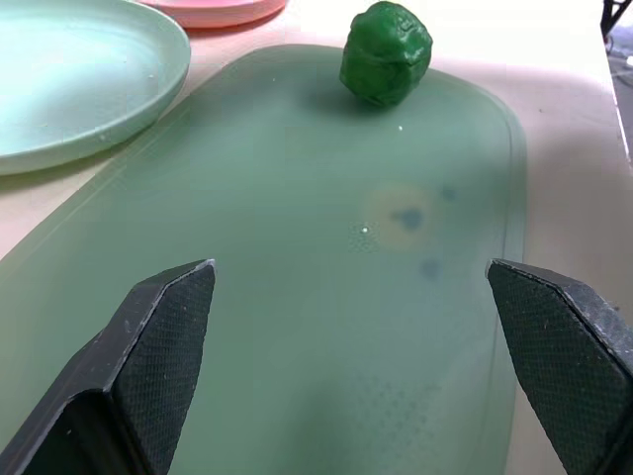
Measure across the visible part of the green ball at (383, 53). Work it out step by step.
True size: about 5.1 cm
Edge pixels: (346, 43), (428, 66)
Size in pixels = sqrt((428 - 346)^2 + (66 - 43)^2) = 85 px
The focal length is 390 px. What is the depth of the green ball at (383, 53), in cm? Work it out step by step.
Distance from the camera = focal length * true size / size in pixels = 390 * 5.1 / 85 = 23.4 cm
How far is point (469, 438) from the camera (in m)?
0.132
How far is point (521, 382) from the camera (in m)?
0.086
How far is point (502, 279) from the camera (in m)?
0.094
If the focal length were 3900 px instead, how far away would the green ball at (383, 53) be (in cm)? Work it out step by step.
Distance from the camera = focal length * true size / size in pixels = 3900 * 5.1 / 85 = 234.0 cm
